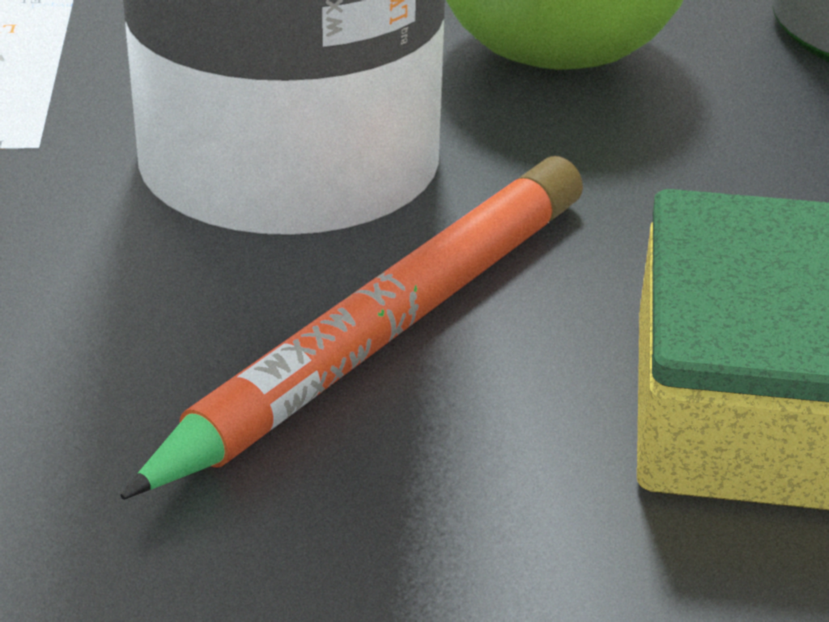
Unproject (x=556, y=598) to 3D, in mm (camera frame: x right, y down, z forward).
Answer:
(25, 50, 271)

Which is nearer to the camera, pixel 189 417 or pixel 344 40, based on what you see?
pixel 189 417

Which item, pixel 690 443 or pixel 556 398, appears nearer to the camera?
pixel 690 443

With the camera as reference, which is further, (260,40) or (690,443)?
(260,40)

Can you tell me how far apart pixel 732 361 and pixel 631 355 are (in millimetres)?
55

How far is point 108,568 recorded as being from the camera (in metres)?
0.27

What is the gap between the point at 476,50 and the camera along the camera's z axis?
0.44 metres

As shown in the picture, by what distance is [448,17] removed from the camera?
0.46 meters

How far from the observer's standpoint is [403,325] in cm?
32.6

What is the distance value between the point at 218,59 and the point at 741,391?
13.8 cm

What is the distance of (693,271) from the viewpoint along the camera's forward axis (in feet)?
0.97

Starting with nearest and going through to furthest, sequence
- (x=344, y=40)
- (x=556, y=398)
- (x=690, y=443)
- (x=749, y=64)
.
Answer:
(x=690, y=443) < (x=556, y=398) < (x=344, y=40) < (x=749, y=64)

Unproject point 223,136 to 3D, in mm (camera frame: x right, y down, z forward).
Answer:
(-43, -39, 350)

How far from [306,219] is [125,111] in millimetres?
77

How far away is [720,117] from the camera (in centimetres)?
41.5

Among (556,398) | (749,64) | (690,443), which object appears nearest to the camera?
(690,443)

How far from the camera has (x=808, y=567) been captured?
27.9cm

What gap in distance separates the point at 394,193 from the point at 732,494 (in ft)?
0.39

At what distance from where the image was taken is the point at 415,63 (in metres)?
0.35

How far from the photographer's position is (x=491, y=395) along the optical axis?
12.45 inches

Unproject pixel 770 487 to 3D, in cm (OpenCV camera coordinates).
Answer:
(6.6, 3.3, 28.7)

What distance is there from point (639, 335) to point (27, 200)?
15.0 cm

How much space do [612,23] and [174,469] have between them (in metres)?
0.18
